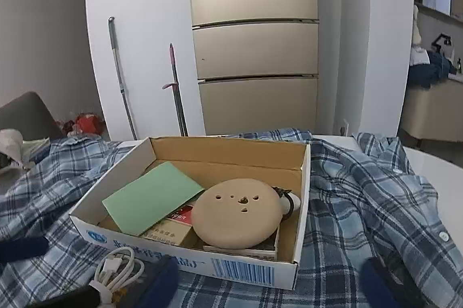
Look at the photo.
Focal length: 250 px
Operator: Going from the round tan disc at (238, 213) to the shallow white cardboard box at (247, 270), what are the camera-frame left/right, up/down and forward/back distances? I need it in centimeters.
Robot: 1.0 cm right, 4.1 cm down, 3.0 cm back
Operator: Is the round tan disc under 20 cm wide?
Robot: yes
